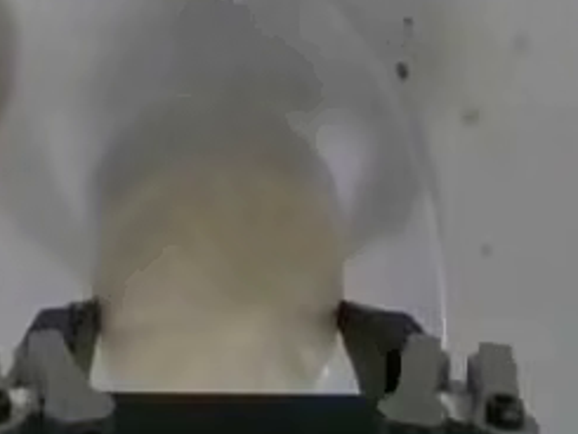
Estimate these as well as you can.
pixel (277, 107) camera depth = 25 centimeters
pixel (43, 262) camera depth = 23 centimeters
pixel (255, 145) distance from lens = 25 centimeters
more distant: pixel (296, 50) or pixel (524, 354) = pixel (524, 354)
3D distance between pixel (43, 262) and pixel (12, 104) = 5 centimeters
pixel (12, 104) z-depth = 22 centimeters
